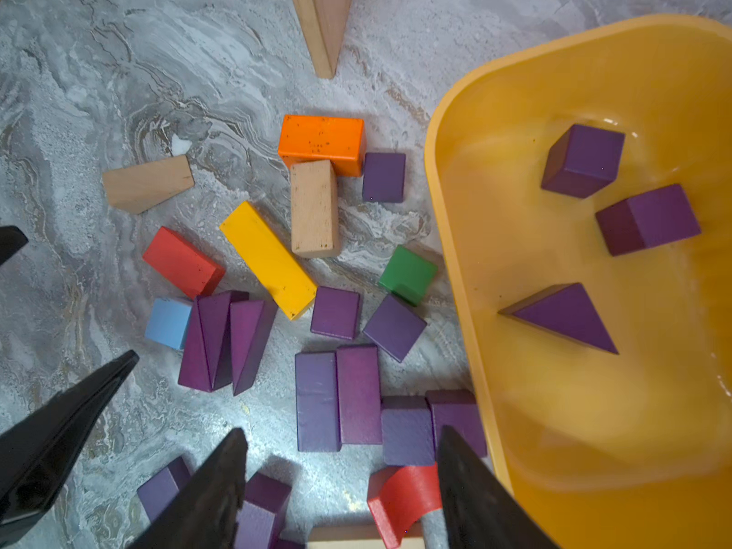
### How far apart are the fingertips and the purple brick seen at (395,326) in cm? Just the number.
10.6

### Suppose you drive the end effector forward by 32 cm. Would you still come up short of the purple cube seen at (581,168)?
Nope.

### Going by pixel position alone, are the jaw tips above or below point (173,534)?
Above.

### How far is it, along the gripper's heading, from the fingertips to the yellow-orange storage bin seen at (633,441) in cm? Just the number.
6.2

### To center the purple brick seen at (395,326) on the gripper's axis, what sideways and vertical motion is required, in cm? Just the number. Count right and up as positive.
+3.6, -2.8

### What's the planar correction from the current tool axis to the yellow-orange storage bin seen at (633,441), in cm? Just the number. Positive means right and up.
+17.9, -8.2

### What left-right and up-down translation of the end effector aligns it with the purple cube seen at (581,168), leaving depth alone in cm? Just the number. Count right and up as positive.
+14.4, +5.6

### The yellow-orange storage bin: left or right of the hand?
right

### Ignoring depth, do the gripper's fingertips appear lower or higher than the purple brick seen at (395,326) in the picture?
Lower.

